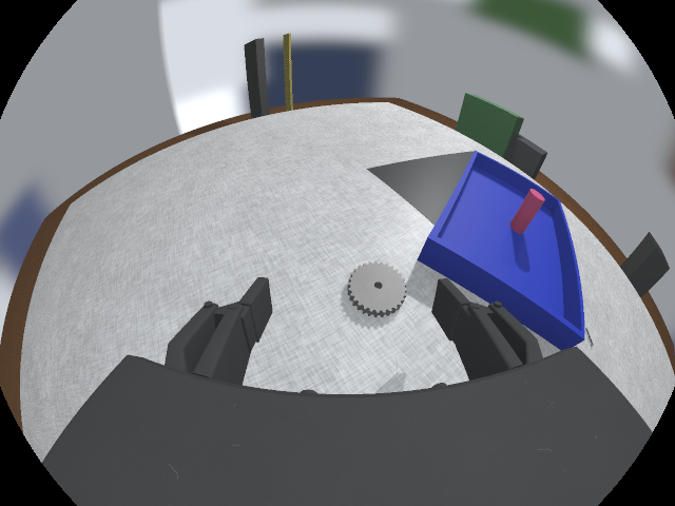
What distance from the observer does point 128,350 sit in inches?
5.00

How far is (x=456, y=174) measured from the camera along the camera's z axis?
1.092 ft

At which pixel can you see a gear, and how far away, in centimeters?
[373, 296], 17.1 centimeters

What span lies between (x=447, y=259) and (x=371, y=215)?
0.100 m

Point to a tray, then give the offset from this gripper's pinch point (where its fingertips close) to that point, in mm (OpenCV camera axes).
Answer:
(509, 251), offset (198, -29, 81)

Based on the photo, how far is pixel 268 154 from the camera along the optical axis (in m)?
0.345

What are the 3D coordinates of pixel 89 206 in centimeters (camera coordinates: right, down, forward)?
(-54.8, -10.4, 27.1)

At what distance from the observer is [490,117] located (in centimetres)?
123.2

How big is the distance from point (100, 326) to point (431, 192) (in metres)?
0.440

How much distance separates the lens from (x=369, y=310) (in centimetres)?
16.4

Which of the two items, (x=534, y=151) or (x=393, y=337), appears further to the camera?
(x=534, y=151)

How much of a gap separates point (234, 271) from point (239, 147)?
0.981 feet

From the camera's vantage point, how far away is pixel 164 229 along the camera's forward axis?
0.225 meters

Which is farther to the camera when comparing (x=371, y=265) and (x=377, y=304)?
(x=371, y=265)

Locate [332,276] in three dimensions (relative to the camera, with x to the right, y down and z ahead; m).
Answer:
(-0.004, 0.020, 0.193)

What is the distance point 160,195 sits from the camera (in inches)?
10.76

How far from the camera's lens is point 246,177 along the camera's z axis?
29.6 cm

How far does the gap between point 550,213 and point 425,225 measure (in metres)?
0.310

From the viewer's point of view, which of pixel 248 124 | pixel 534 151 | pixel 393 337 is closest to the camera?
pixel 393 337

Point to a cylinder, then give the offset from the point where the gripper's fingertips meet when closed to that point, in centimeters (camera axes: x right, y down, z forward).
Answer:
(526, 211), offset (23.4, -8.1, 8.0)
